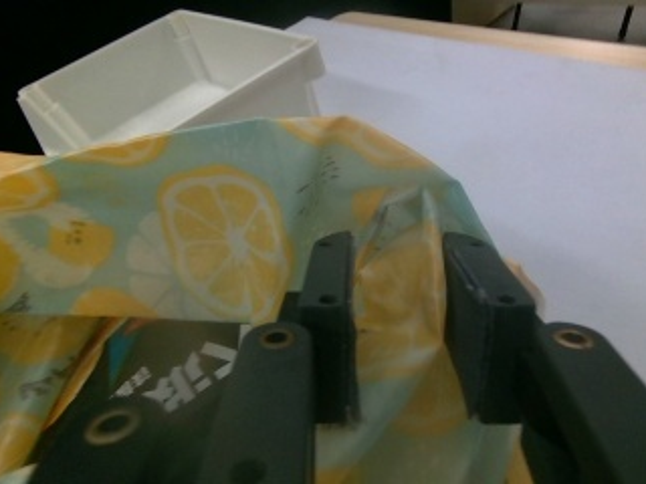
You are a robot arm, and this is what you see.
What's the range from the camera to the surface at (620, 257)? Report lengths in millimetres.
203 mm from the camera.

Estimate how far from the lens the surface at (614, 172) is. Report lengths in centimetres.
Roughly 24.1 cm.

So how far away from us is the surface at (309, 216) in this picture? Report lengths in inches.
About 5.1 in.

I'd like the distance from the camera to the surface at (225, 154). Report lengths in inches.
About 5.0 in.

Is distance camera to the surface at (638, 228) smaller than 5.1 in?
no

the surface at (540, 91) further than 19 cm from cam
yes

